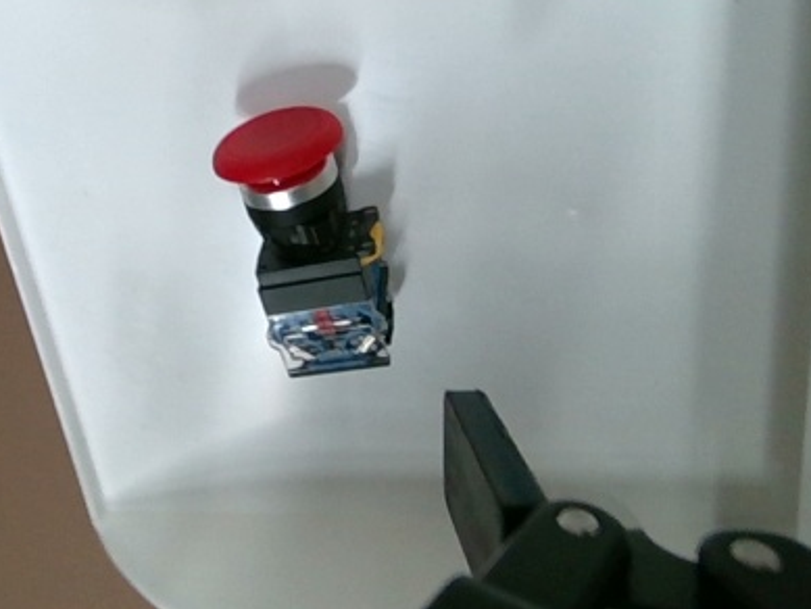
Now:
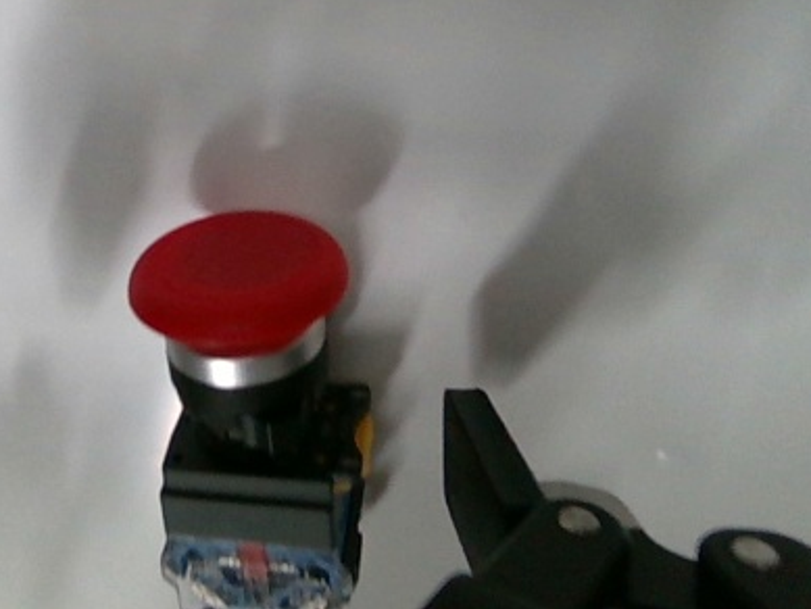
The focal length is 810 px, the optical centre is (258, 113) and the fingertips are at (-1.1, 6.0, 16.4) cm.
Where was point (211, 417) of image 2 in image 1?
[278, 232]
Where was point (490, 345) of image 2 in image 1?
[447, 164]
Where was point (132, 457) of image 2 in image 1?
[237, 288]
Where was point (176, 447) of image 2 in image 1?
[262, 262]
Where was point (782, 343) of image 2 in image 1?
[628, 125]
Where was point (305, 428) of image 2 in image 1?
[336, 229]
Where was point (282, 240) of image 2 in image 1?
[299, 118]
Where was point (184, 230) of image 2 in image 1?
[239, 127]
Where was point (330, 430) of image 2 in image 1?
[354, 233]
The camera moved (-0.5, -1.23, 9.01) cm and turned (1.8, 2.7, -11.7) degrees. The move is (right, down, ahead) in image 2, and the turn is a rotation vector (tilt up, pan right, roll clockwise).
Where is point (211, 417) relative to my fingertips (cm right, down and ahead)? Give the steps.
Match in image 1: (278, 232)
Lens distortion: small
Without the rotation = (278, 232) rotated by (-1.8, -2.7, 11.7) degrees = (213, 256)
Shift in y = 256 - 417 = -161 px
Pixels from centre = 256 - 113 = 143 px
Depth = (focal length * move down - pixels from centre * move ahead) / shift = (810 * (-1.23) - 143 * 9.01) / (-161) = (-996.3 - 1288.43) / (-161) = -2284.73 / (-161) = 14.2 cm
Right of the camera = (x - centre x) * depth / focal length = (211 - 258) * 14.2 / 810 = -0.8 cm
Down from the camera = (y - centre y) * depth / focal length = (417 - 113) * 14.2 / 810 = 5.3 cm
From the fingertips = (right, down, depth) - fingertips = (-0.8, 5.3, 14.2) - (-1.1, 6.0, 16.4) = (0.3, -0.7, -2.2) cm
Between the fingers? yes
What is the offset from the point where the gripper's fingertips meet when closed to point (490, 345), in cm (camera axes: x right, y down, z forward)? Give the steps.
Match in image 1: (447, 164)
Lens distortion: small
Without the rotation = (447, 164) rotated by (-1.8, -2.7, 11.7) degrees = (391, 222)
Shift in y = 222 - 345 = -123 px
Pixels from centre = 222 - 113 = 109 px
Depth = (focal length * move down - pixels from centre * move ahead) / shift = (810 * (-1.23) - 109 * 9.01) / (-123) = (-996.3 - 982.09) / (-123) = -1978.39 / (-123) = 16.1 cm
Right of the camera = (x - centre x) * depth / focal length = (490 - 258) * 16.1 / 810 = 4.6 cm
Down from the camera = (y - centre y) * depth / focal length = (345 - 113) * 16.1 / 810 = 4.6 cm
From the fingertips = (right, down, depth) - fingertips = (4.6, 4.6, 16.1) - (-1.1, 6.0, 16.4) = (5.7, -1.4, -0.3) cm
Between the fingers? no
